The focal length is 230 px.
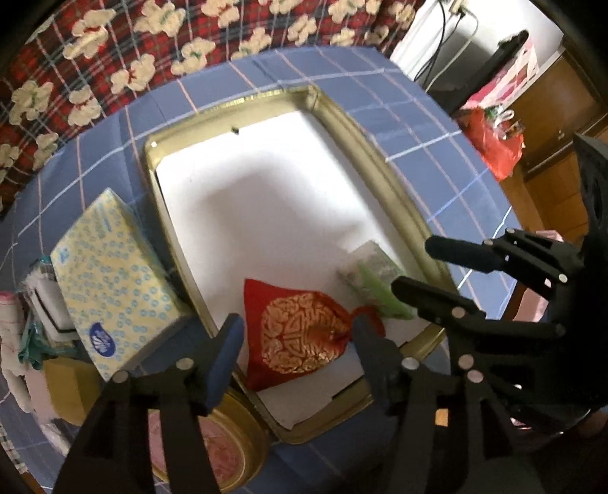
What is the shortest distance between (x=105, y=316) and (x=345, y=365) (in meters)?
0.199

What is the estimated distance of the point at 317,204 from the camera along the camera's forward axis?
22.0 cm

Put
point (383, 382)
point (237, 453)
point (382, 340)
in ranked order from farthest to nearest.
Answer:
point (237, 453), point (382, 340), point (383, 382)

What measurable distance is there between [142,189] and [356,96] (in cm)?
32.7

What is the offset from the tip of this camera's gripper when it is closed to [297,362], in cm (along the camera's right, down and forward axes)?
(0.0, 3.6, 1.8)

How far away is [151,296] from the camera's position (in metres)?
0.131

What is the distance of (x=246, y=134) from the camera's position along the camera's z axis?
8.86 inches

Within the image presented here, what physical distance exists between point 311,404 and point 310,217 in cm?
16.9

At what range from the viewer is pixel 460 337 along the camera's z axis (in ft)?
0.278

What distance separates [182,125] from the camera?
0.176 m

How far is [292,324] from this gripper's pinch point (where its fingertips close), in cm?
2.1

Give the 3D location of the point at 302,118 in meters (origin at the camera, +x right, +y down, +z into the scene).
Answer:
(0.006, -0.168, 0.241)

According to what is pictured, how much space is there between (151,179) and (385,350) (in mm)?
195

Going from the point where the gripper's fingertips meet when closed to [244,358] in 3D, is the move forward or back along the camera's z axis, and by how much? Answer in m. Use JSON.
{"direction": "forward", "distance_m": 0.031}

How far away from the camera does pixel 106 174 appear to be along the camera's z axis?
0.195m

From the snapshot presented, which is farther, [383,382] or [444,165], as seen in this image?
[444,165]

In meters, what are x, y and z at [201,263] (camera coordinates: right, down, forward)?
(-0.081, 0.004, 0.186)

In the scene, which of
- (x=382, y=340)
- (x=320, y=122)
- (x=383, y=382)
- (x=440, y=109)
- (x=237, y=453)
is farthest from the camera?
(x=440, y=109)

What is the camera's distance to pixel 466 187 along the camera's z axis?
0.285 m

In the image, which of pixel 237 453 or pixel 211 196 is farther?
pixel 211 196

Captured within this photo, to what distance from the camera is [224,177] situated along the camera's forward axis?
209mm

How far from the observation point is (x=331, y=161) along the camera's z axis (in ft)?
0.770

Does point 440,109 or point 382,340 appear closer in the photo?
point 382,340

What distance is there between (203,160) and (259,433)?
0.250 m

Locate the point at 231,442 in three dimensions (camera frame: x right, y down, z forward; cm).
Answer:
(-4.5, 12.5, 11.7)

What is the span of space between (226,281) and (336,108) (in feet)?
0.672

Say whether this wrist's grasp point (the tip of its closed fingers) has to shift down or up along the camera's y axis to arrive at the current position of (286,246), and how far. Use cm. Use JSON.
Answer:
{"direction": "up", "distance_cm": 4.6}
